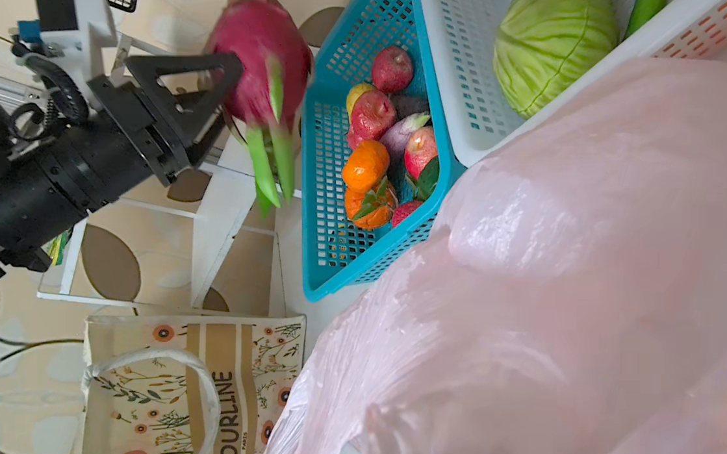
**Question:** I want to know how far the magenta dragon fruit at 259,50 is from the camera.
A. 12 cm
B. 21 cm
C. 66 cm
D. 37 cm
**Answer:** D.

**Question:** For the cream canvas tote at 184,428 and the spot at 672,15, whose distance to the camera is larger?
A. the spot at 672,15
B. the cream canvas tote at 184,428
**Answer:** B.

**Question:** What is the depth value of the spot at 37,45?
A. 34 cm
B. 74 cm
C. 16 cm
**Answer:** A.

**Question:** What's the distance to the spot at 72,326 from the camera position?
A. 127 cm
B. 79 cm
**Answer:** B.

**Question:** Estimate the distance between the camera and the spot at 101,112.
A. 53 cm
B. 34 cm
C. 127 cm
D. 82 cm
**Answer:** B.

